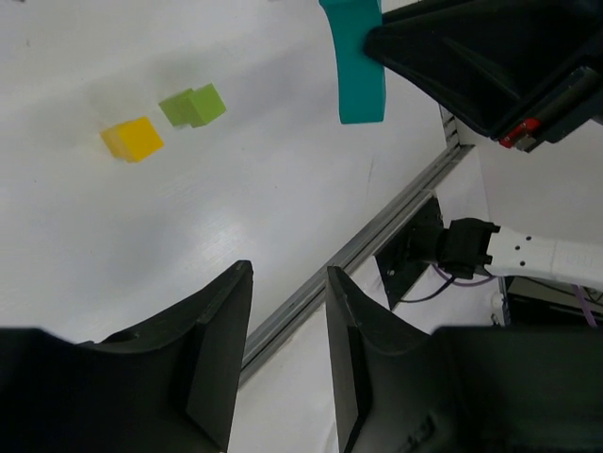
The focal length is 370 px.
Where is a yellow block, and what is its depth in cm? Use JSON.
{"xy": [133, 141], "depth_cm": 26.8}
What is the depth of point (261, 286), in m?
0.451
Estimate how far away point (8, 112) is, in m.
0.276
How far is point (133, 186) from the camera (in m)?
0.341
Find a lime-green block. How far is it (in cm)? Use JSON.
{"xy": [172, 108], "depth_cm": 33.0}
